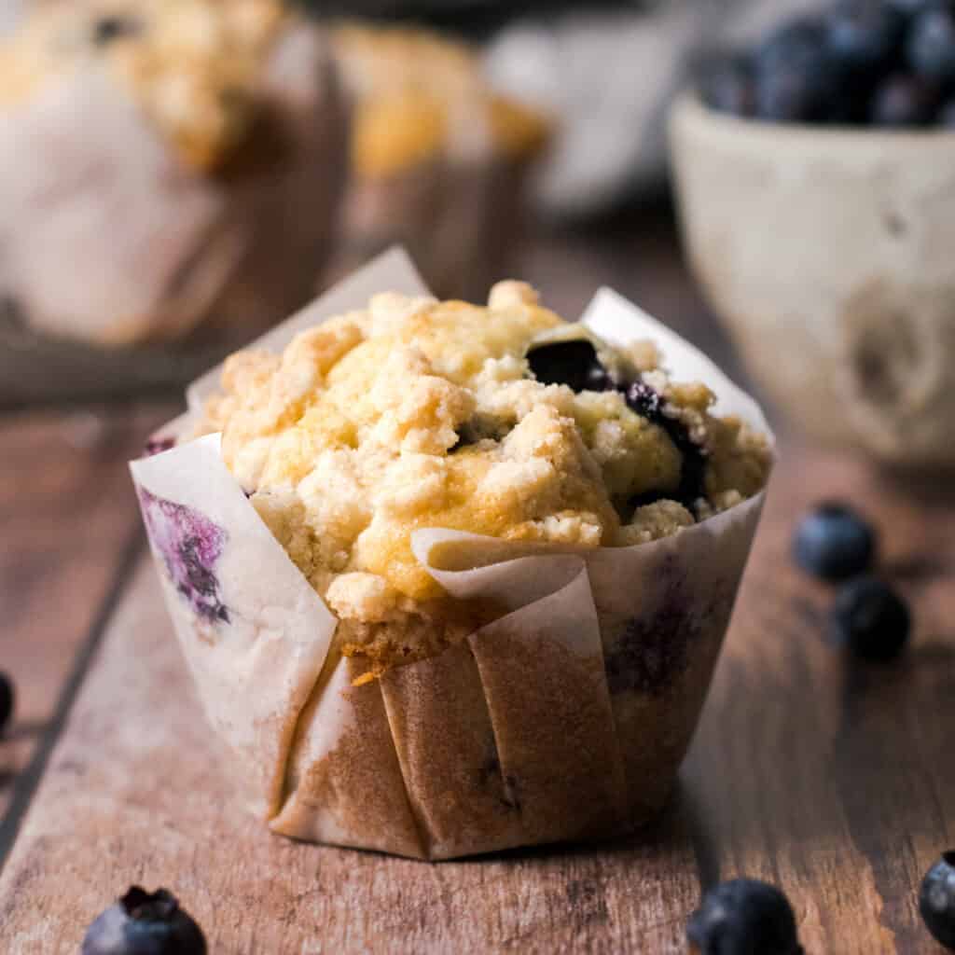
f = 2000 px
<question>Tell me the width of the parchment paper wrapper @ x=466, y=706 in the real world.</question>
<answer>74 mm.</answer>
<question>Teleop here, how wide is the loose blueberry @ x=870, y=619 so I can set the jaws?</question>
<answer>14 mm.</answer>
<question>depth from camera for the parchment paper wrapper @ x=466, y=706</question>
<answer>245 mm.</answer>
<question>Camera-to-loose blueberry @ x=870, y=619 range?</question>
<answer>311 mm.</answer>
